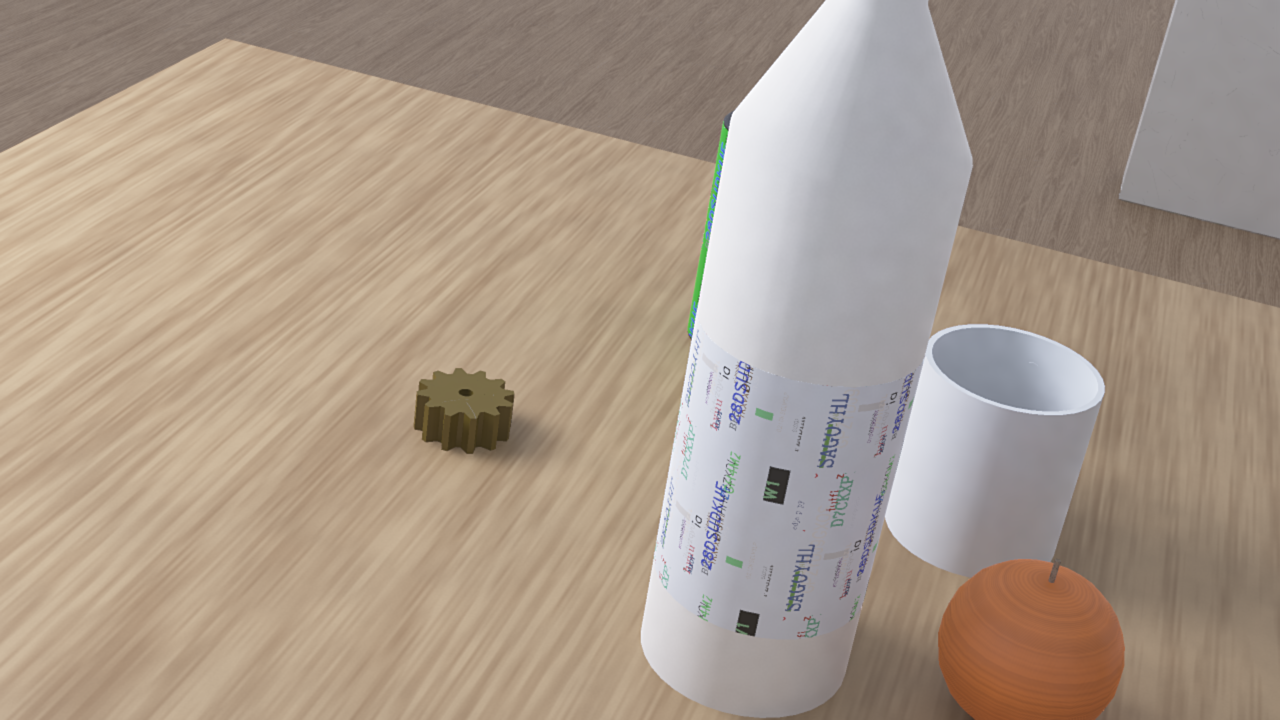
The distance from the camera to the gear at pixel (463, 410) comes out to 829 millimeters.
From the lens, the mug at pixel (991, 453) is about 770 millimeters away.
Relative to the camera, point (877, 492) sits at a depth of 658 millimeters.
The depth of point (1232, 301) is 1119 millimeters.
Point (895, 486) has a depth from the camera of 822 millimeters.
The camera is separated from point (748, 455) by 639 millimeters.
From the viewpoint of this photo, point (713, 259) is 632 millimeters away.
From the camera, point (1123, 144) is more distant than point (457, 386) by 2659 millimeters.
